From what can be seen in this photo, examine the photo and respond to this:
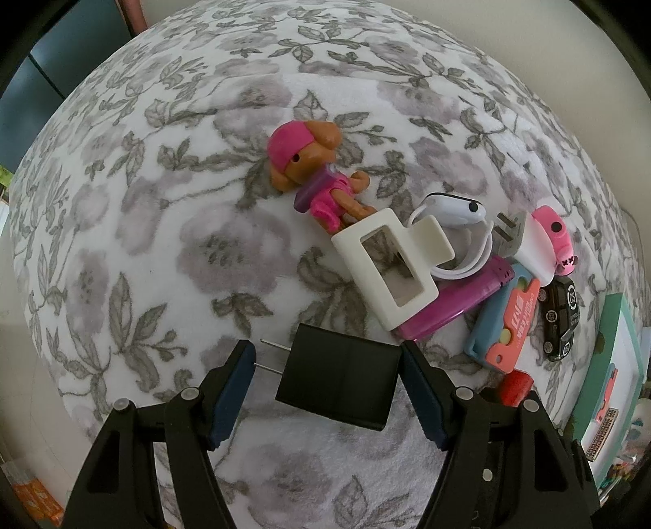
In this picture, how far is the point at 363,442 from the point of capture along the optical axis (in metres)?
0.123

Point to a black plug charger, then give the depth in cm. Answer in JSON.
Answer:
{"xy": [340, 383], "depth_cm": 10.1}

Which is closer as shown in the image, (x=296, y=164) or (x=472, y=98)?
(x=296, y=164)

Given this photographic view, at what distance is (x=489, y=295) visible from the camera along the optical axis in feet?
0.399

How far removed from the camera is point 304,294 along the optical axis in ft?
0.443

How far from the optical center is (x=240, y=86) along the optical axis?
0.488 feet

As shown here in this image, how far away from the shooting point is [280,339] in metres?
0.130

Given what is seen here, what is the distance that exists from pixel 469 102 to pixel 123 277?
1.095 feet

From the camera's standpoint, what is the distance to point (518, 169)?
157 mm

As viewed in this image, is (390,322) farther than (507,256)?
No

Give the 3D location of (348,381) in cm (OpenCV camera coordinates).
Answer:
(1.0, 4.3, 10.1)

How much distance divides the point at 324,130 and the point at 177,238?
10.8 cm

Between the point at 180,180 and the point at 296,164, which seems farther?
the point at 180,180

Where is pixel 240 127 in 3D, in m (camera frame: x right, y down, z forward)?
(-0.061, -0.111, 0.150)

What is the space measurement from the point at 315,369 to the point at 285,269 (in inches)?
2.30

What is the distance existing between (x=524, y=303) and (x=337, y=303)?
0.121 meters

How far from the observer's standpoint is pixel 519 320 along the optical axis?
0.119 metres

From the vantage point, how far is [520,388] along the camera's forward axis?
114 millimetres
